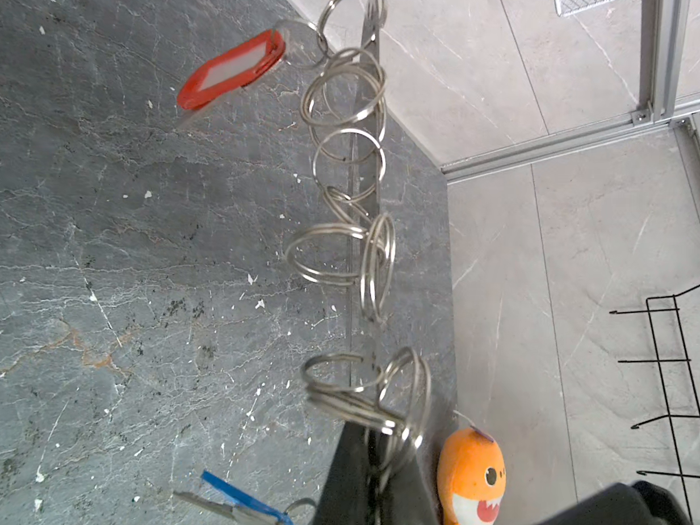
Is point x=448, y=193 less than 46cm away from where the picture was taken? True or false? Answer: False.
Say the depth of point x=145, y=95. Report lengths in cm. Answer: 30.2cm.
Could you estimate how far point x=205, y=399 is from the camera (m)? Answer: 0.321m.
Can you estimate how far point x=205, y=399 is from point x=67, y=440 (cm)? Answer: 9.0cm.
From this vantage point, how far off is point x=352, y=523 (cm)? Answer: 7.1cm.
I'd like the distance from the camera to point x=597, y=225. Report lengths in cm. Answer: 70.3cm.
